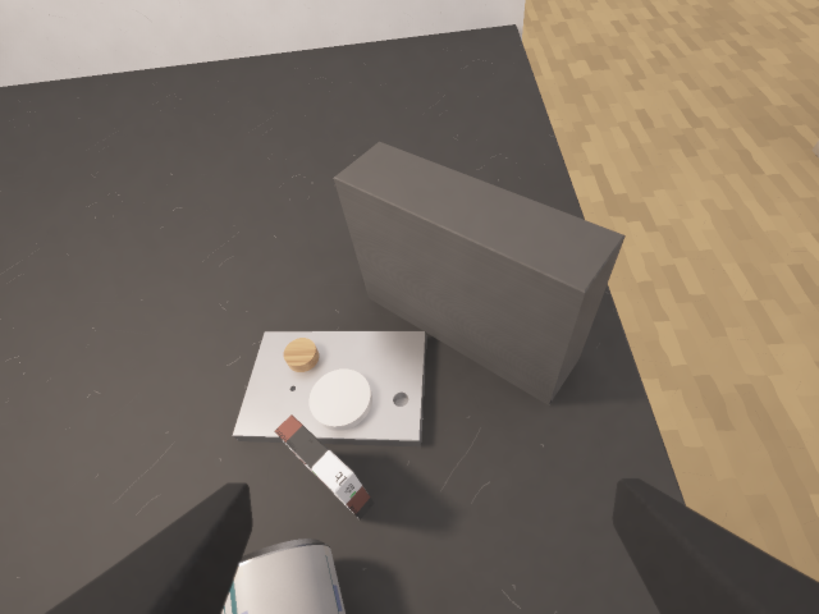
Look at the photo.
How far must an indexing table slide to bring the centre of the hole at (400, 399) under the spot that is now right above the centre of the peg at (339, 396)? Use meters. 0.043
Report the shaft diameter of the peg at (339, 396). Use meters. 0.044
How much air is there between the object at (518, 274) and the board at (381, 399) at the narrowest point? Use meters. 0.004
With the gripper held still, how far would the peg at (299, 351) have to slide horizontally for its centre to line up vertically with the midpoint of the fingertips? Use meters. 0.181
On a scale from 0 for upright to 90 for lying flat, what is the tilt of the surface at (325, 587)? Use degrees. 24
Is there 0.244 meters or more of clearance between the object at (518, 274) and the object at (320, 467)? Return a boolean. false
